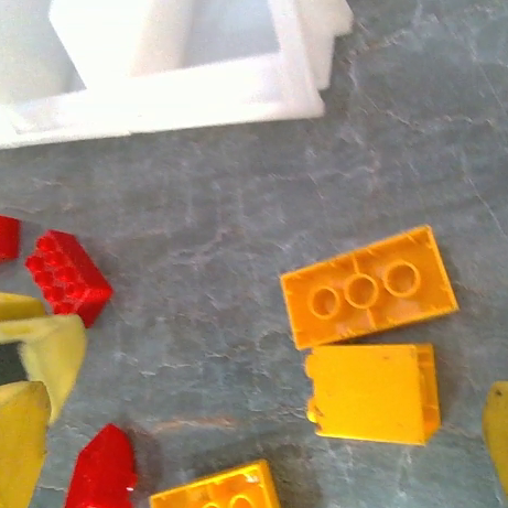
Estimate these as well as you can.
how far forward along the tool axis is the yellow lego at (382, 285) relative to the finger tips
Give it in metres. No need to be exact. Reply in plain English. The yellow lego at (382, 285): 0.07 meters.
Tell me the sideways distance I'd have to cover to line up with the yellow lego at (382, 285). Give it in metres. No need to be exact. Reply in plain English. Maybe 0.05 meters right.
